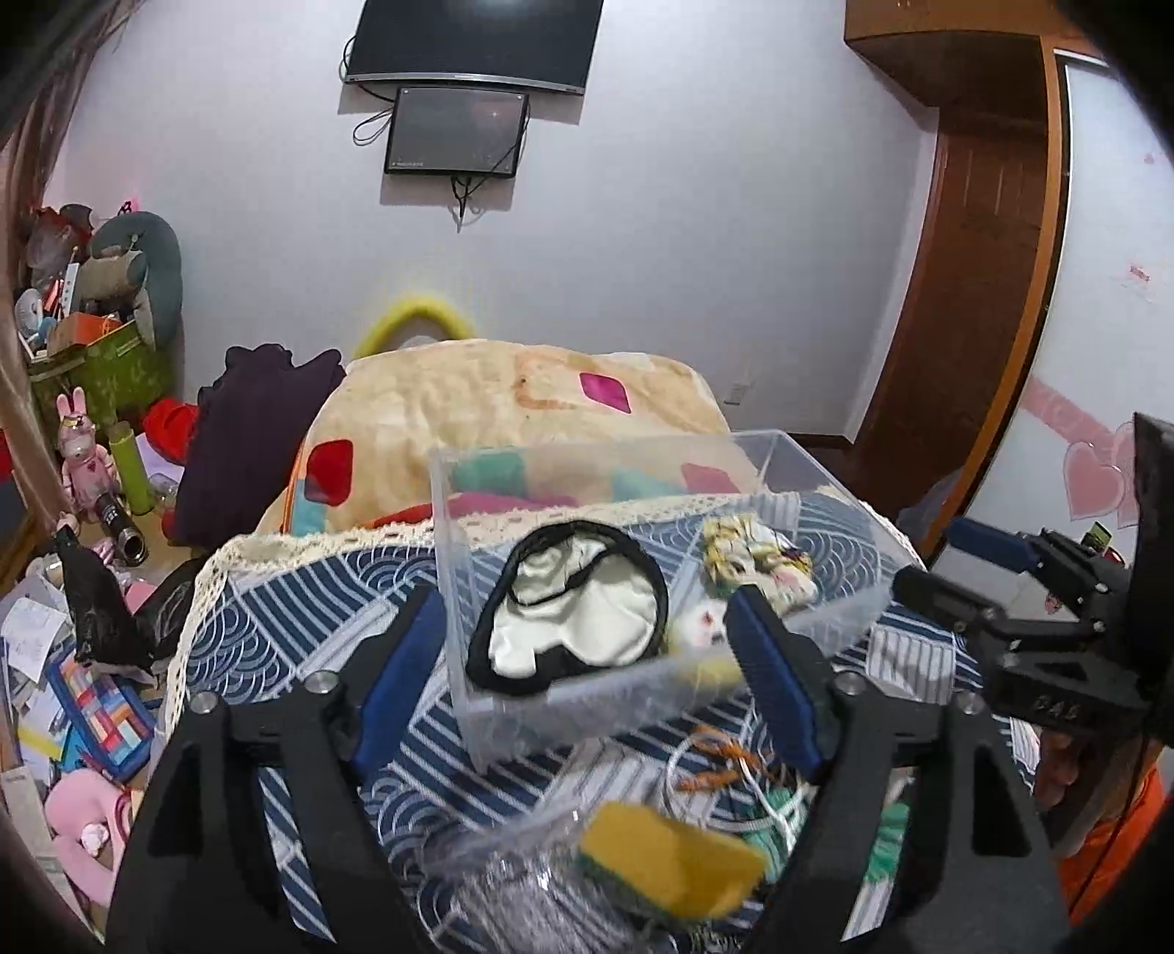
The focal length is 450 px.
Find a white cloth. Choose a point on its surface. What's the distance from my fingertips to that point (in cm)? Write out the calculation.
Where the fingertips would meet: pixel (586, 592), depth ~ 13.1 cm
White cloth: pixel (605, 621), depth ~ 22.8 cm
Ahead = object depth - fingertip depth = 22.8 - 13.1 = 9.7 cm
Right of the fingertips ~ 1.0 cm
Down from the fingertips ~ 4.2 cm
Total distance = sqrt(ahead**2 + right**2 + down**2) = sqrt(9.7**2 + 1.0**2 + 4.2**2) = 10.6 cm
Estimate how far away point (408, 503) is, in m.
0.528
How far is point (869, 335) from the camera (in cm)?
190.9
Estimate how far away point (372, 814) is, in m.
0.145
